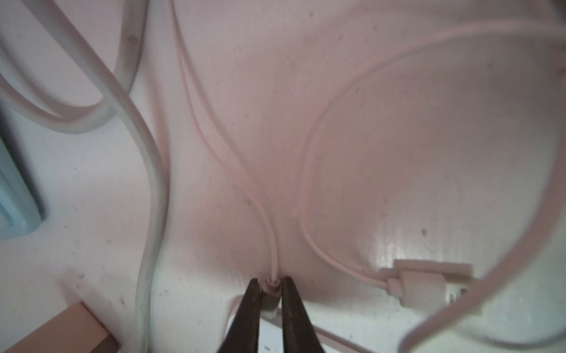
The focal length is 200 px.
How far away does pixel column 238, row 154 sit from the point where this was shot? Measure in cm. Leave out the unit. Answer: 8.8
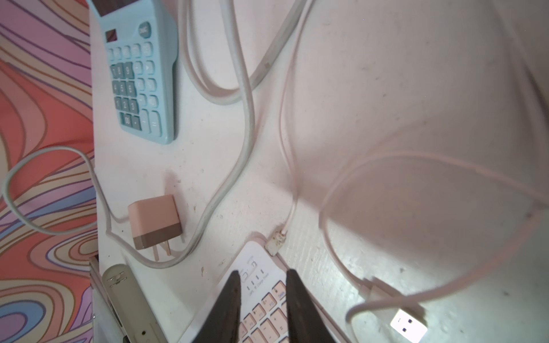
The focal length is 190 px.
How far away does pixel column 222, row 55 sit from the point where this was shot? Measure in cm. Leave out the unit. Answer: 15.5
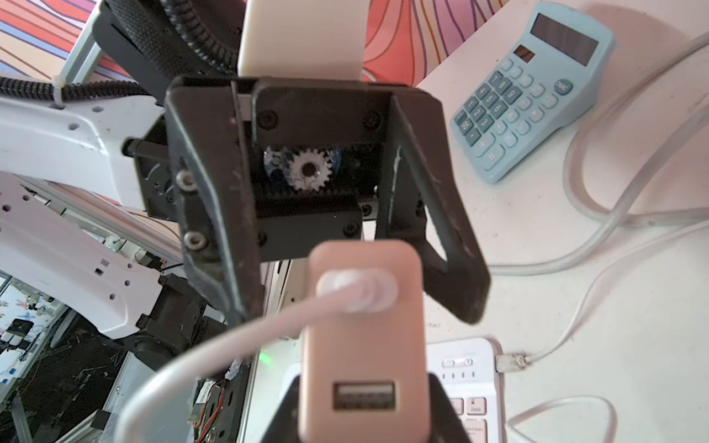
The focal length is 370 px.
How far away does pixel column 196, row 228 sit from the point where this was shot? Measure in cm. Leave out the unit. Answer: 13.0
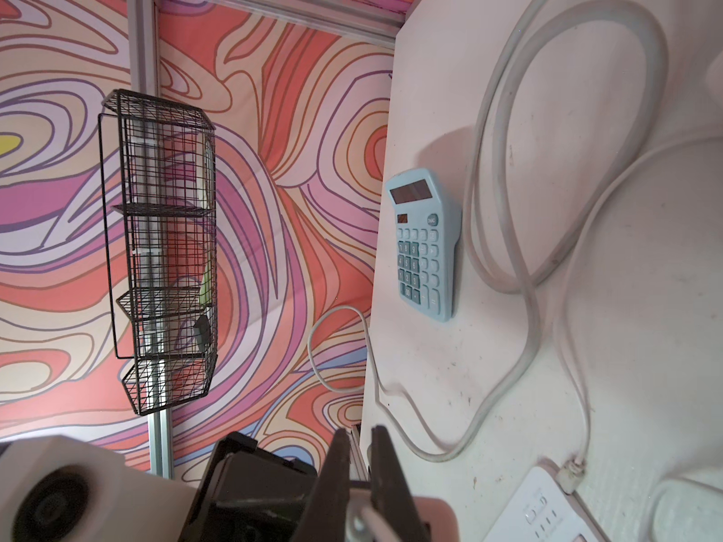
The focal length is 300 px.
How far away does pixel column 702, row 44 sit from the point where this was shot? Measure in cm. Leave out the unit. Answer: 13.0
